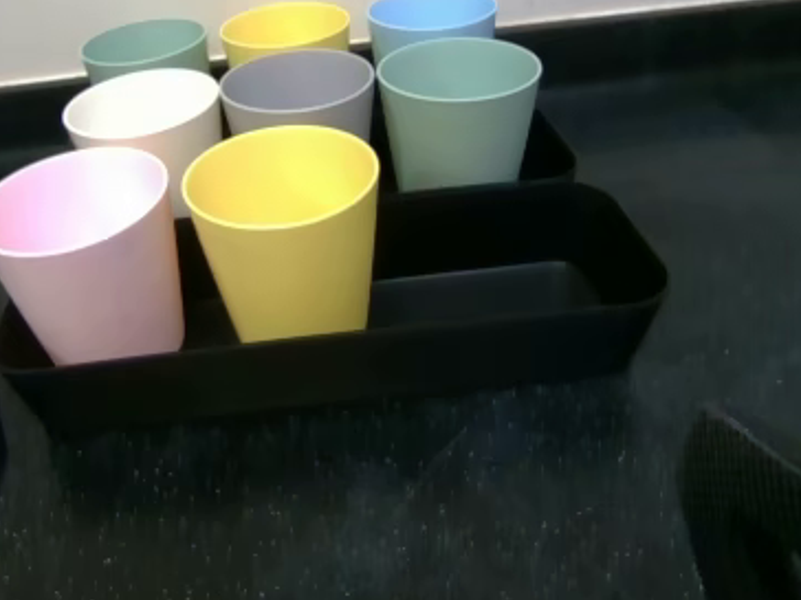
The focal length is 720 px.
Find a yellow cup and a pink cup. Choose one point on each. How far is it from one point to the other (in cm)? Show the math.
Yellow cup: at (282, 183), depth ≈ 30.2 cm
Pink cup: at (71, 220), depth ≈ 29.8 cm
Gap across the image ≈ 9.0 cm
Depth gap = 30.2 − 29.8 = 0.4 cm
Straight-line distance = √(gap across the image² + depth gap²) = √(9.0² + 0.4²) = 9.0 cm
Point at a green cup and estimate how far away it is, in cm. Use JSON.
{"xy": [458, 82], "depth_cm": 36.6}
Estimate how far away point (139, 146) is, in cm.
32.4
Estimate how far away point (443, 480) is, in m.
0.256
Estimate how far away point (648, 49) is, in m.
0.483
